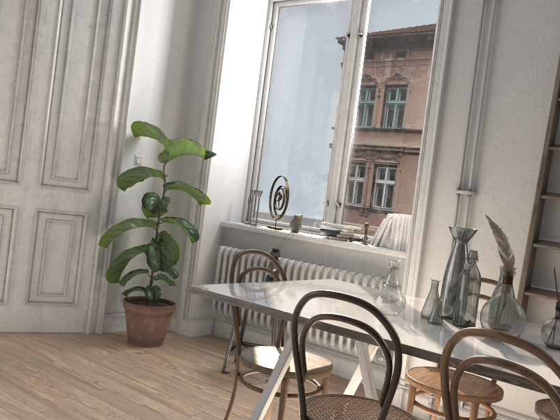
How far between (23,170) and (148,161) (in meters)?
0.97

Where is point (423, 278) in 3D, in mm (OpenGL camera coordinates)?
(862, -415, -3734)

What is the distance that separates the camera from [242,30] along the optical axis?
501 centimetres

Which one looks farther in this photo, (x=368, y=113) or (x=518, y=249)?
(x=368, y=113)

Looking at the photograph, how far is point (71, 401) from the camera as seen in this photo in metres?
3.19

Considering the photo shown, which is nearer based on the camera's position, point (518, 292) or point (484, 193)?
point (518, 292)

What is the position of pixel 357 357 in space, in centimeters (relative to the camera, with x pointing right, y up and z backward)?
(54, -102, -429)

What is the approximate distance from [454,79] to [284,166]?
1764mm

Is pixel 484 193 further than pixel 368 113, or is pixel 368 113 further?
pixel 368 113

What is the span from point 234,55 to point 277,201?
1.24 m

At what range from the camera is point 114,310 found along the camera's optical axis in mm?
4766

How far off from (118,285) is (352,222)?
188 centimetres

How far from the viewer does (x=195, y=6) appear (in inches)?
200

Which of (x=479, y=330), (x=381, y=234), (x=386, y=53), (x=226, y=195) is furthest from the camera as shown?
(x=226, y=195)

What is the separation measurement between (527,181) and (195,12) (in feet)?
9.97

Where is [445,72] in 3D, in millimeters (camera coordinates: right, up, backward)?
(988, 823, -3703)

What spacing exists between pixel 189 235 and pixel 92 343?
1.03 metres

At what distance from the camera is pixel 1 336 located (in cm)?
421

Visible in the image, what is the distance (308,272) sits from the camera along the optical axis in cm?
436

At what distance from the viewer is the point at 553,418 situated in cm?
251

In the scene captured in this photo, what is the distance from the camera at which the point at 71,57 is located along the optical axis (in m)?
4.41

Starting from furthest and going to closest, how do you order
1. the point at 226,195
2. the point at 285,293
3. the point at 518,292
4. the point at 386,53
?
the point at 226,195
the point at 386,53
the point at 518,292
the point at 285,293

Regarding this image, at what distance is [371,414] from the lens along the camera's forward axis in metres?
2.27
